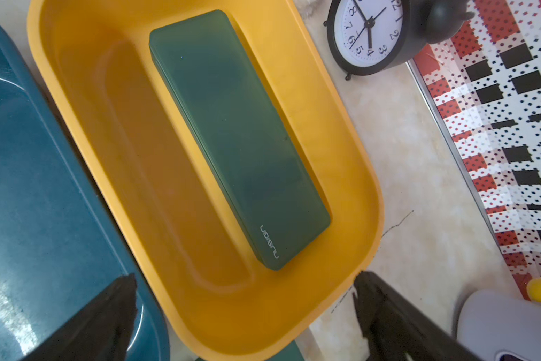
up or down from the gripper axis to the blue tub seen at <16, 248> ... down
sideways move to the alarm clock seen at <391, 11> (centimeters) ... right by 12.7
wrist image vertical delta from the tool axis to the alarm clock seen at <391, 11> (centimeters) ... up by 10.5
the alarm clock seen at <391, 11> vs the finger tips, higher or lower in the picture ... higher
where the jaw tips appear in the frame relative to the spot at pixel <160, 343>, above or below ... above
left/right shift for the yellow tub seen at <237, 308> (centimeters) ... left by 0.5
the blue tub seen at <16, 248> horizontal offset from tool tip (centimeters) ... left by 15.3
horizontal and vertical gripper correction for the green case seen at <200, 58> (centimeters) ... left by 3.6 and up by 7.2
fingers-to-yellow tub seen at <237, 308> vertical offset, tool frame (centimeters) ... down by 7.5
